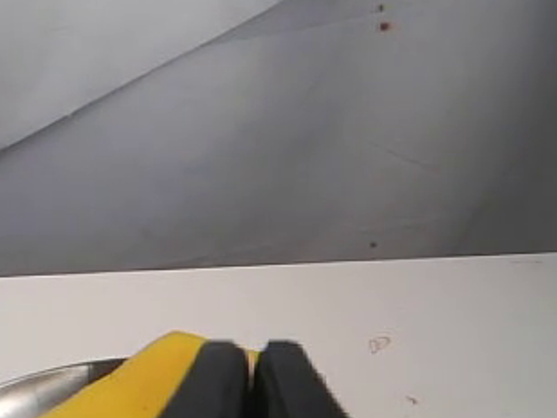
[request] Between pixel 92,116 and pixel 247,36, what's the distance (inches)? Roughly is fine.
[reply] 7 in
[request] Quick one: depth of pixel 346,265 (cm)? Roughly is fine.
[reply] 71 cm
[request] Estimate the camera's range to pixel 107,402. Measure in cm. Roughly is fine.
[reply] 43 cm
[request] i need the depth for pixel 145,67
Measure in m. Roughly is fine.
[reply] 0.90 m
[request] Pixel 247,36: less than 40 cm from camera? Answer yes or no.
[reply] no
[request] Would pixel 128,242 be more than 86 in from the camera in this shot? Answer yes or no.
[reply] no
